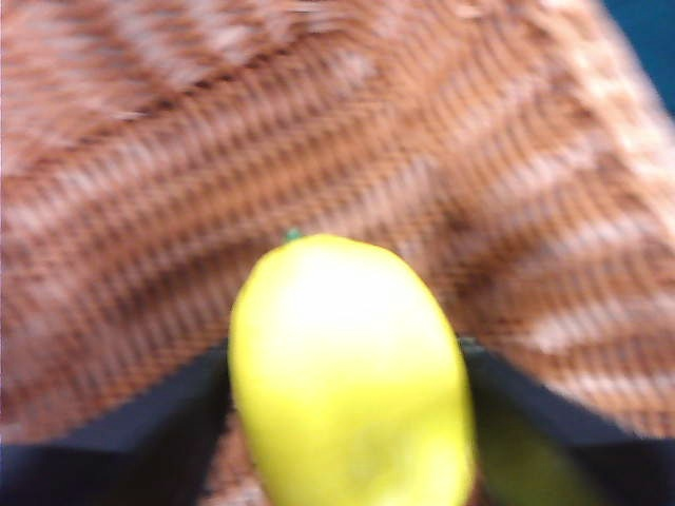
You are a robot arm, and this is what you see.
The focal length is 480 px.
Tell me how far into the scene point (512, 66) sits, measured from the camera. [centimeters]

12.2 cm

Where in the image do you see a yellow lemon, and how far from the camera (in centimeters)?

(348, 369), 9.7 cm

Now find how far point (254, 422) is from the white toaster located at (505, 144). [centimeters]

not in this picture

